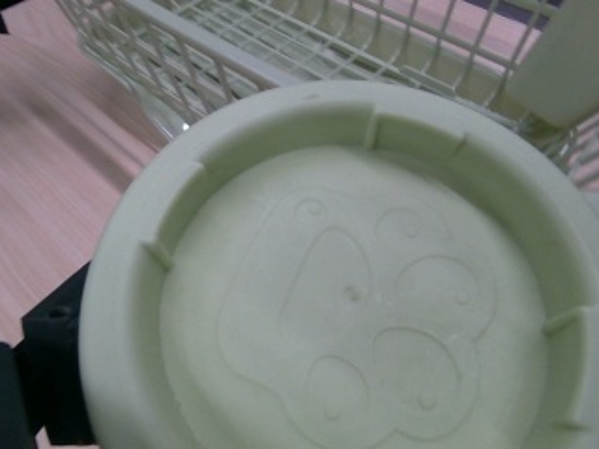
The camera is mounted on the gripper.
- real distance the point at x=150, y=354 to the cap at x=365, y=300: 3.8 cm.
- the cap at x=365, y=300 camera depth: 7.5 cm.
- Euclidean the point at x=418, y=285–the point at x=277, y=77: 11.7 cm.
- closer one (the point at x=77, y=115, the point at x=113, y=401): The point at x=113, y=401.
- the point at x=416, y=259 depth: 7.9 cm.
